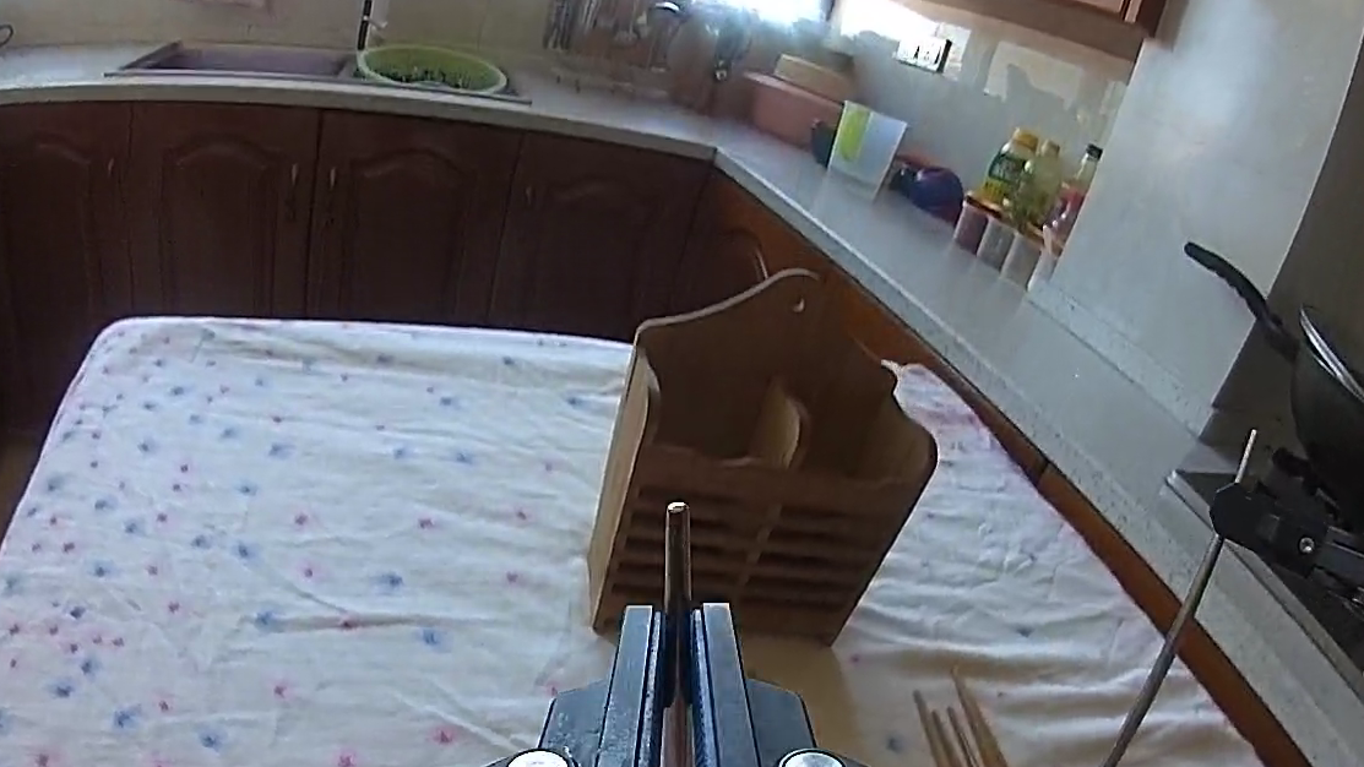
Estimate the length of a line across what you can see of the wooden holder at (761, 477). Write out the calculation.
Actual span: about 19.0 cm
Edge pixels: (757, 635), (771, 276)
Span in the image = sqrt((771 - 757)^2 + (635 - 276)^2) = 359 px
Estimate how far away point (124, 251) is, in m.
1.082
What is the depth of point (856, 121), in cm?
124.7
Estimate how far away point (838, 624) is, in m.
0.408
